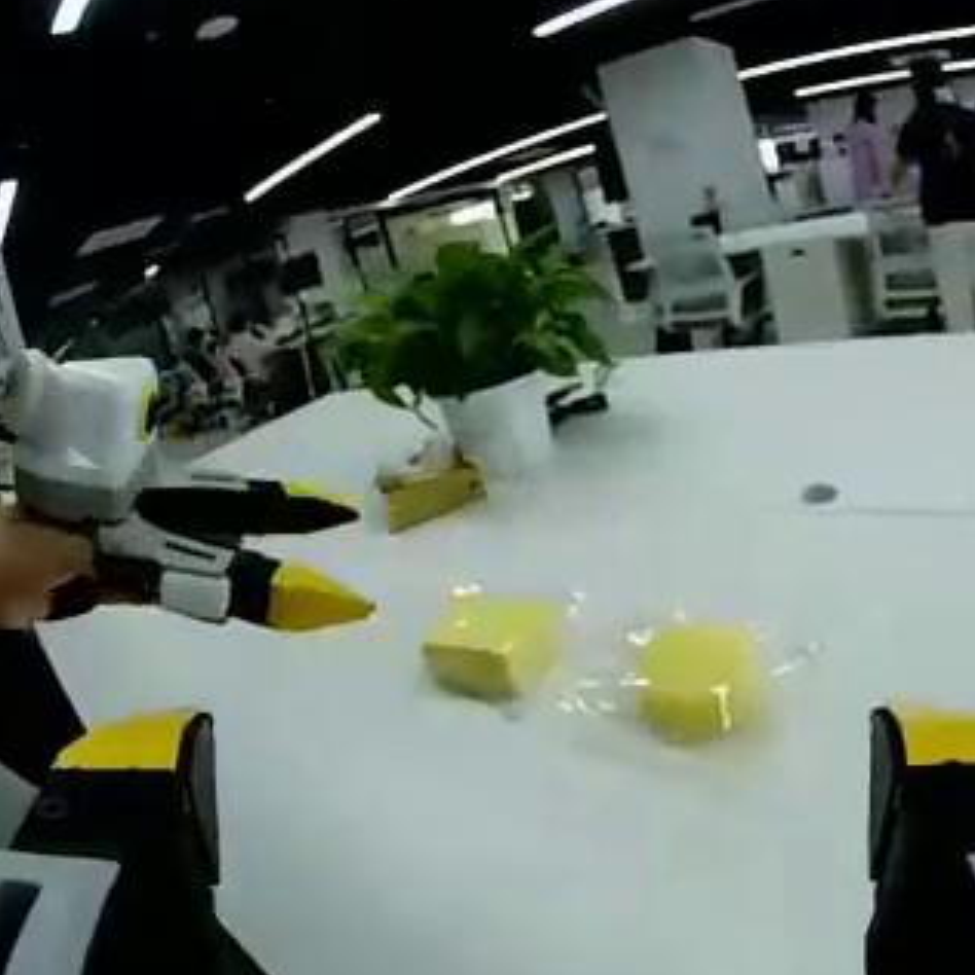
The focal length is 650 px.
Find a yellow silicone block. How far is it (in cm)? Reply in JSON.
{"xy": [492, 646], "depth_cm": 45.3}
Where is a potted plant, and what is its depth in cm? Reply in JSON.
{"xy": [464, 334], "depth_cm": 76.1}
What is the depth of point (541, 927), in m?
0.259
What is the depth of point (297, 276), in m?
5.311
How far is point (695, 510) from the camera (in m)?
0.655
